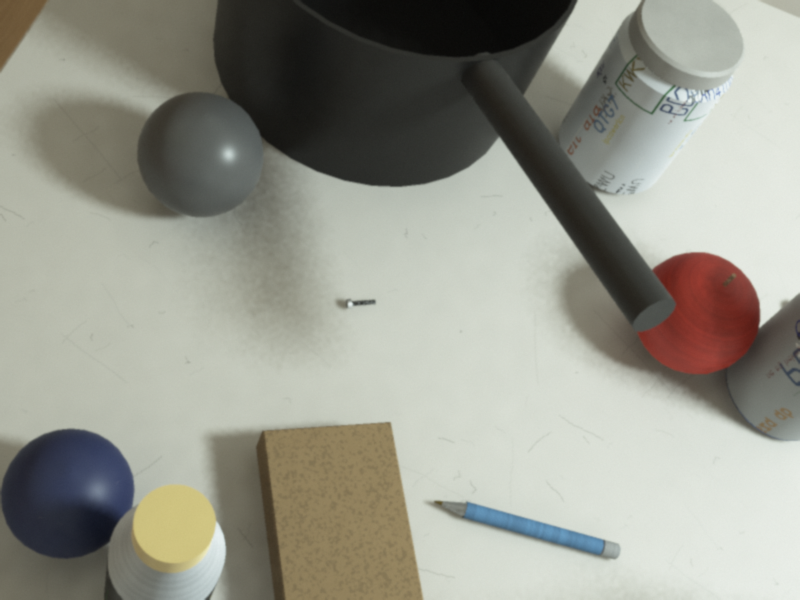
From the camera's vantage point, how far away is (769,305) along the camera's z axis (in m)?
0.679

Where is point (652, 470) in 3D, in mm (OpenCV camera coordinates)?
(139, 94, 599)

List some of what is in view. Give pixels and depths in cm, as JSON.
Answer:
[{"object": "ball", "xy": [66, 493], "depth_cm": 45.6}, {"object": "bottle", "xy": [166, 548], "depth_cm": 39.7}]

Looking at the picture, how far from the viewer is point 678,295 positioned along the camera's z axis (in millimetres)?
592

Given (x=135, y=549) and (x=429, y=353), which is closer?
(x=135, y=549)

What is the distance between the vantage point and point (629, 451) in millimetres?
601

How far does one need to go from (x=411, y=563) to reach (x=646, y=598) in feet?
0.438

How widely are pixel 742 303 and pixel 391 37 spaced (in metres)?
0.280

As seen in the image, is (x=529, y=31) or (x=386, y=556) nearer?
(x=386, y=556)

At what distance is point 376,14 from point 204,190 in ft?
0.709

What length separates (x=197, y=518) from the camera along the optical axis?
40.5 centimetres

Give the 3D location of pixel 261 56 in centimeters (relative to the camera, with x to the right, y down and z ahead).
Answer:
(-7.5, -13.2, 59.3)

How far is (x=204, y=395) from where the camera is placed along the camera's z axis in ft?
1.815

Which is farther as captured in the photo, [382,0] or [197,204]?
[382,0]

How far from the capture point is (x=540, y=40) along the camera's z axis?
57.6 cm

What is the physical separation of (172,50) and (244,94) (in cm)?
6.3

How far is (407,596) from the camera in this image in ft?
1.657

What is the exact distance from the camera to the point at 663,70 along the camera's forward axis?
1.964ft
